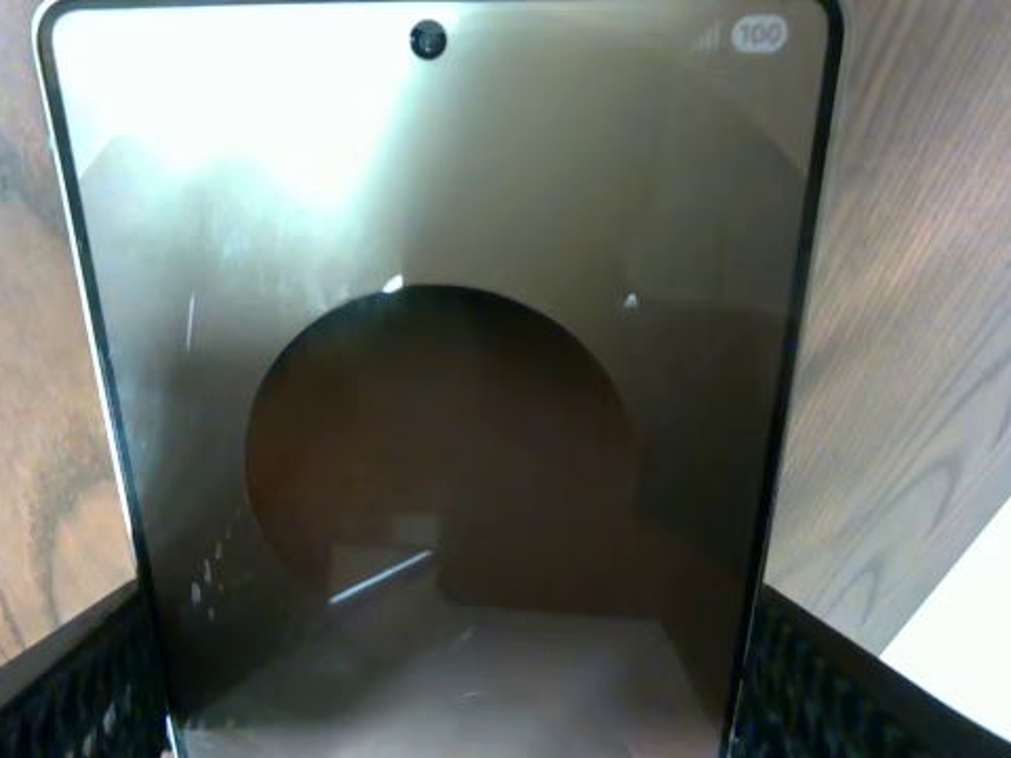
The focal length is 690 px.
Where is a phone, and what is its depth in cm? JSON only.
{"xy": [443, 211], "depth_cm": 6.9}
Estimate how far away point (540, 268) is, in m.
0.071
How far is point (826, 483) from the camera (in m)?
0.404
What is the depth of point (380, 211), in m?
0.069
